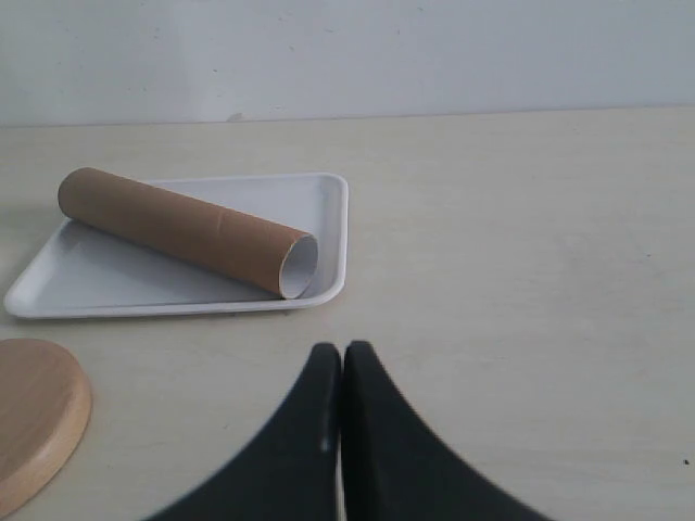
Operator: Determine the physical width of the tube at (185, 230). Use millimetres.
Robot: Something like 51 millimetres.
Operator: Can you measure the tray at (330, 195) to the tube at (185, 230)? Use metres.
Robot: About 0.154 metres.
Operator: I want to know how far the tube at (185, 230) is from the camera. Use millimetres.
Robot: Looks like 413 millimetres.
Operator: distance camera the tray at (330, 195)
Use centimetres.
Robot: I'd say 51.6 centimetres.
